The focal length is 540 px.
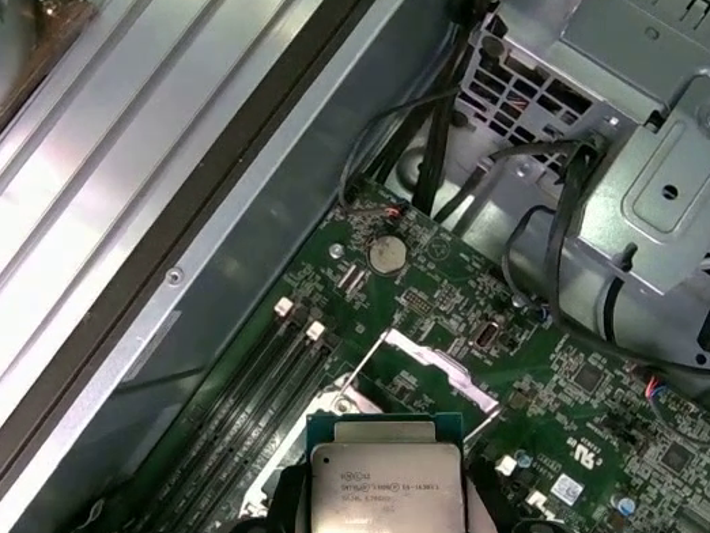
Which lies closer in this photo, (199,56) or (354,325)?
(354,325)

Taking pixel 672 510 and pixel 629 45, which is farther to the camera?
pixel 672 510

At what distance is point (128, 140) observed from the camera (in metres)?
0.330

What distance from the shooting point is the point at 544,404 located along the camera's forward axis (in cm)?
28.3

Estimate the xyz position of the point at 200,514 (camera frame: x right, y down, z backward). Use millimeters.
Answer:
(-81, 130, -281)

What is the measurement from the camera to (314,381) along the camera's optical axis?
11.26 inches

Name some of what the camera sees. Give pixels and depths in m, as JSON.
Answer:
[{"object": "metal drive cage", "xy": [671, 128], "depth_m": 0.212}, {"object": "cpu cover", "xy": [438, 366], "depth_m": 0.285}]

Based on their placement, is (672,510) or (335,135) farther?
(672,510)

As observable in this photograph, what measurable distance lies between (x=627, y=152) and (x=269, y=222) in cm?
14.2

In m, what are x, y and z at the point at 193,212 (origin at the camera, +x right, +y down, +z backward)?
(-0.043, -0.015, -0.144)

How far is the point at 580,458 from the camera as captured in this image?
27.9 cm

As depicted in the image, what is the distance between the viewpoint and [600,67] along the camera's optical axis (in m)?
0.217

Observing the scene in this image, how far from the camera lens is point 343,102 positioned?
0.180 metres

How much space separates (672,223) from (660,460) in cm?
13.9

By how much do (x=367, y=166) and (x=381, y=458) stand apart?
19.2 centimetres

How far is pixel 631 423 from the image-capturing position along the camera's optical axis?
280 millimetres

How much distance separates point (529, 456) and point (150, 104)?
0.300 m

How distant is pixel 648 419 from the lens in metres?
0.280
